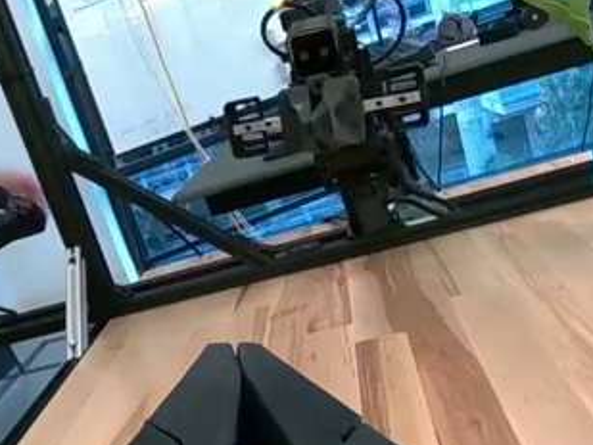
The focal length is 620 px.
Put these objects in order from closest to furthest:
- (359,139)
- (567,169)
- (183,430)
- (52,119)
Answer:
(183,430) < (359,139) < (52,119) < (567,169)

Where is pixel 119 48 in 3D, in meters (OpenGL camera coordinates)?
(-0.863, 0.850, -3.006)

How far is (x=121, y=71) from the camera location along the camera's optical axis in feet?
9.920

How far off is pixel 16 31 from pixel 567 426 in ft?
2.249

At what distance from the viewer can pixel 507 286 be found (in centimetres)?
59.1

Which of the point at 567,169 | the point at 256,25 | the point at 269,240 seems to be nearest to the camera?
the point at 567,169

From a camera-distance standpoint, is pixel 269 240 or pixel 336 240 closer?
pixel 336 240

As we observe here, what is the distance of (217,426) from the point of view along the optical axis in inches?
2.83

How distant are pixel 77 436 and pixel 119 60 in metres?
2.765

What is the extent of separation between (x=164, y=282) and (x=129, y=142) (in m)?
2.387

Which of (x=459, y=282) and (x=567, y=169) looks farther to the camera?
(x=567, y=169)

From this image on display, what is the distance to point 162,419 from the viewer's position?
0.073 meters

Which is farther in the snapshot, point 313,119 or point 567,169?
point 567,169

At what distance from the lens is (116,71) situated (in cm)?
301.7

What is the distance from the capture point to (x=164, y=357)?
636 millimetres

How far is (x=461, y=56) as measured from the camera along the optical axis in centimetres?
115.9

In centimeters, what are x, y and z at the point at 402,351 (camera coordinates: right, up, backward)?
(8.3, -10.6, -52.5)

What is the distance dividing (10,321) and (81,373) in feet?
0.902

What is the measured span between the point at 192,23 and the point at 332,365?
282.3 cm

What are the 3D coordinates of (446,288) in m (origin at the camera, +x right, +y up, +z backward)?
(0.137, -0.063, -0.620)

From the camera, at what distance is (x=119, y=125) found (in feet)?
10.048

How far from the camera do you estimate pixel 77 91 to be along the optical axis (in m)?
3.061

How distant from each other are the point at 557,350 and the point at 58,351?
613mm
